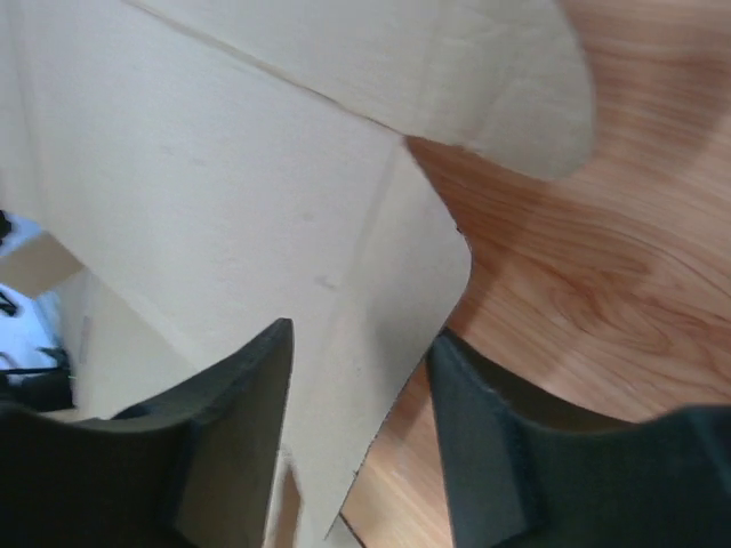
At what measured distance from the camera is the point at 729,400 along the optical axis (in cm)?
15.0

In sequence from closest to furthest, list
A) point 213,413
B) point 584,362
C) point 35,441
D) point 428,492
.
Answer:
1. point 35,441
2. point 213,413
3. point 584,362
4. point 428,492

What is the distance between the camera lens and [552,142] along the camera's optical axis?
18.2 cm

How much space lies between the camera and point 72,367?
52.8cm

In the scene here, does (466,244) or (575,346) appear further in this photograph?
(466,244)

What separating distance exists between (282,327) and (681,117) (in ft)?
0.51

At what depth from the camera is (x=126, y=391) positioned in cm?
44.5

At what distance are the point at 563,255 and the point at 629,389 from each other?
0.06 meters

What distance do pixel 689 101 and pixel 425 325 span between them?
0.14m

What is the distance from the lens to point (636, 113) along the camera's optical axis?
16.2cm

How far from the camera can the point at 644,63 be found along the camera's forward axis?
6.29 inches

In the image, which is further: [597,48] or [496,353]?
[496,353]

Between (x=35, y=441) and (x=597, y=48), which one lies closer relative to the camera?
(x=35, y=441)

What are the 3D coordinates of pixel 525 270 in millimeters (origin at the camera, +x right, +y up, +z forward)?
(71, 1, 192)

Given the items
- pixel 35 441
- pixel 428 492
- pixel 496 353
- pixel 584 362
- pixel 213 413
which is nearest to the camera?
pixel 35 441

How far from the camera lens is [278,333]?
129 mm

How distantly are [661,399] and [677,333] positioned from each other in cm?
2.5

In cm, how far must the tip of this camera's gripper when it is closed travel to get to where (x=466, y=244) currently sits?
8.8

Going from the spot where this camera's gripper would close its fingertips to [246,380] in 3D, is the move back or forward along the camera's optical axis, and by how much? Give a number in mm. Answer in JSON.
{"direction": "back", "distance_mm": 57}

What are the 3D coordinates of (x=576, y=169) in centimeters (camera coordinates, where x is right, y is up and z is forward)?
(8.6, 4.1, 17.7)

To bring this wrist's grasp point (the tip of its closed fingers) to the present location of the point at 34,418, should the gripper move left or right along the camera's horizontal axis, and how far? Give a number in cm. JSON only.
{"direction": "left", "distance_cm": 2.1}

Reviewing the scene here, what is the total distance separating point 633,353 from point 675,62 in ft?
0.35

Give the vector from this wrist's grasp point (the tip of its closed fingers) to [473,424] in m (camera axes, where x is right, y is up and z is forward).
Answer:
(0.028, -0.010, -0.065)

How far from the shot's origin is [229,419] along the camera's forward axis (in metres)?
0.08

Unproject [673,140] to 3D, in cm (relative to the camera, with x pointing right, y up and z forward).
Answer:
(11.0, 4.6, 15.5)

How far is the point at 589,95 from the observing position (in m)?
0.17

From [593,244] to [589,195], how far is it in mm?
19
